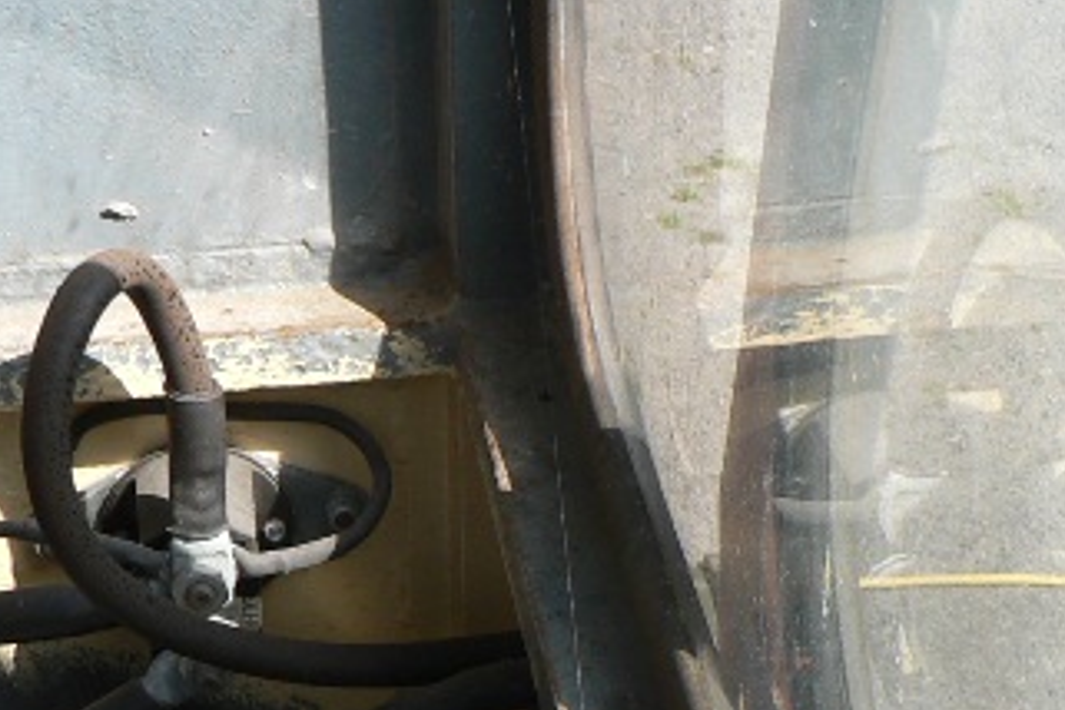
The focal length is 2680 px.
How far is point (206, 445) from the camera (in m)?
0.83
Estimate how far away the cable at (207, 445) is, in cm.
86.5
